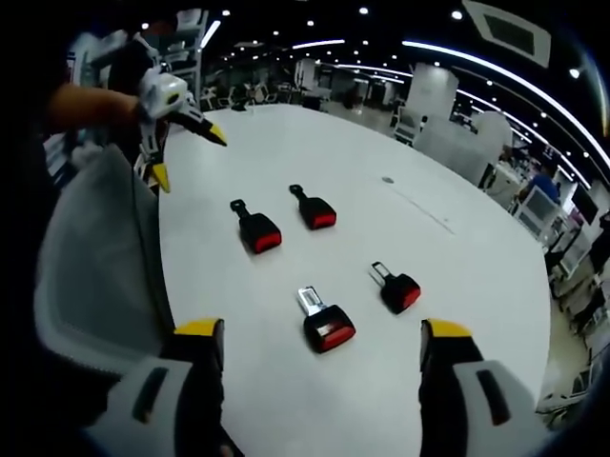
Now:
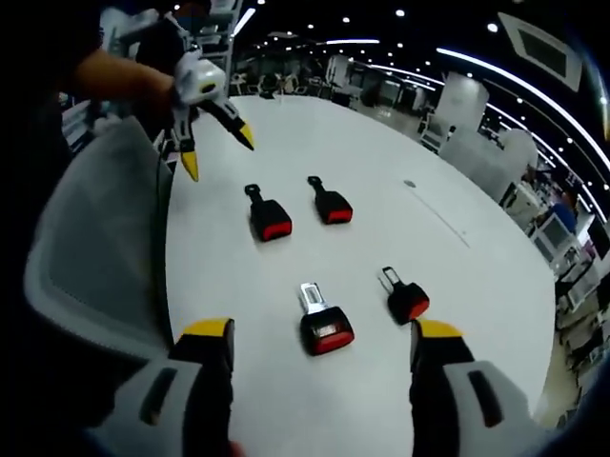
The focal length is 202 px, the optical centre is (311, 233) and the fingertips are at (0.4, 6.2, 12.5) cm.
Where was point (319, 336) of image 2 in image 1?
[322, 334]
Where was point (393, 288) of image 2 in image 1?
[384, 281]
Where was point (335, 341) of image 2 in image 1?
[339, 337]
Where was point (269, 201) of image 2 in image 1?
[256, 214]
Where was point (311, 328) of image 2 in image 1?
[314, 329]
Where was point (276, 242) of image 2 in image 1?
[269, 253]
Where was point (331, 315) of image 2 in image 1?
[330, 314]
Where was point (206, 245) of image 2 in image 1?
[201, 263]
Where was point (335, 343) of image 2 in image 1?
[339, 338]
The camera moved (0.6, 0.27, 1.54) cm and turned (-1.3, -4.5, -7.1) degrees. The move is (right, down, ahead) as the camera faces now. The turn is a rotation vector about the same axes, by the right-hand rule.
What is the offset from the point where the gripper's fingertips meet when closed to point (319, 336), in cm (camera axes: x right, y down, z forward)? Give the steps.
Match in image 1: (322, 334)
Lens distortion: small
Without the rotation = (322, 334) rotated by (1.3, 4.5, 7.1) degrees = (326, 330)
Disparity in x = 326 - 319 = 7 px, too small to triangulate
Depth ~ 18.5 cm
Right of the camera ~ 0.8 cm
Down from the camera ~ 10.4 cm
From the fingertips = (right, down, depth) - fingertips = (0.8, 10.4, 18.5) - (0.4, 6.2, 12.5) = (0.4, 4.2, 6.0) cm
Would closing now pinch that exact spot? no
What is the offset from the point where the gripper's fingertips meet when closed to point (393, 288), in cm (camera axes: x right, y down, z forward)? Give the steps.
Match in image 1: (384, 281)
Lens distortion: small
Without the rotation = (384, 281) rotated by (1.3, 4.5, 7.1) degrees = (395, 287)
Disparity in x = 395 - 393 = 2 px, too small to triangulate
Depth ~ 25.6 cm
Right of the camera ~ 11.3 cm
Down from the camera ~ 7.6 cm
From the fingertips = (right, down, depth) - fingertips = (11.3, 7.6, 25.6) - (0.4, 6.2, 12.5) = (10.9, 1.4, 13.1) cm
Would closing now pinch that exact spot? no
